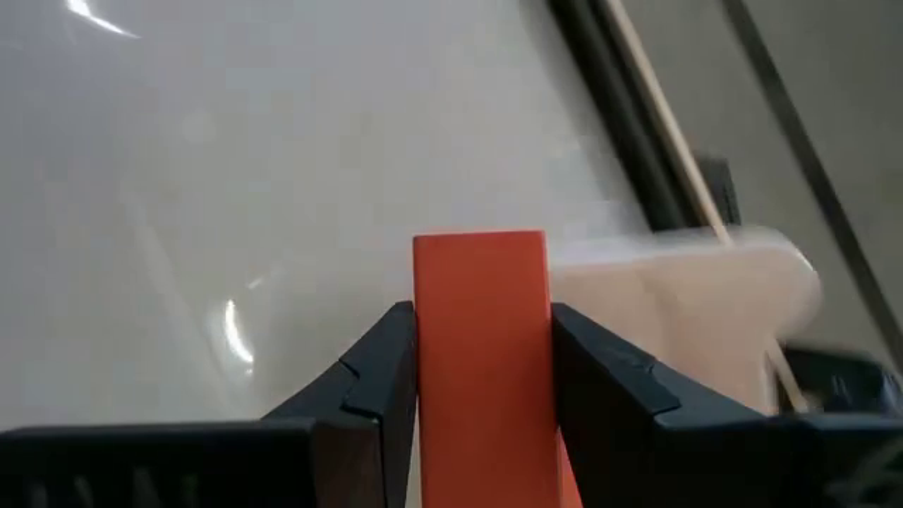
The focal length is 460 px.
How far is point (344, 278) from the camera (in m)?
0.206
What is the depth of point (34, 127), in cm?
18.9
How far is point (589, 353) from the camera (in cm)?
7.8
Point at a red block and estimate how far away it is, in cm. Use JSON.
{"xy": [480, 332], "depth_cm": 9.0}
